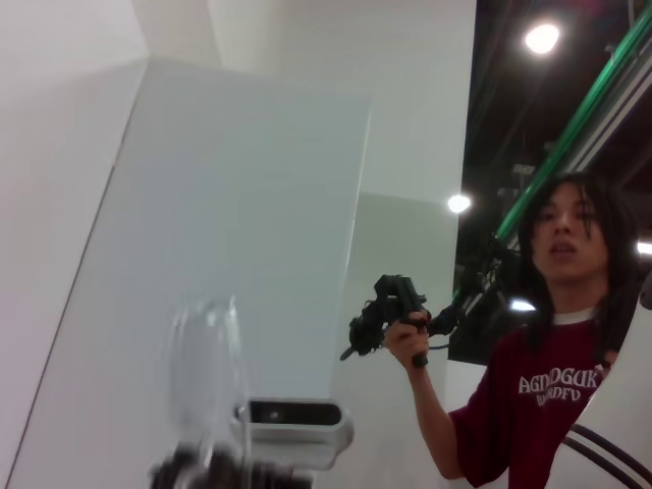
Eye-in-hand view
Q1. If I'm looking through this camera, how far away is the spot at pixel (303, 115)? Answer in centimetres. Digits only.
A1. 96.2

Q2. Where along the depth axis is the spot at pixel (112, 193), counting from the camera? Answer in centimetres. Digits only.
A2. 88.0

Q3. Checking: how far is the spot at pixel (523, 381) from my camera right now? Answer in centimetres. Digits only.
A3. 106.3

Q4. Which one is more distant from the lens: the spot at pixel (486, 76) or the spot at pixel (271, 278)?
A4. spot at pixel (486, 76)

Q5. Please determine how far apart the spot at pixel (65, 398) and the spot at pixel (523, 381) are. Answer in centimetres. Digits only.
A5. 72.1

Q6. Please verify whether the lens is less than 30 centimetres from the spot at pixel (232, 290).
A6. no

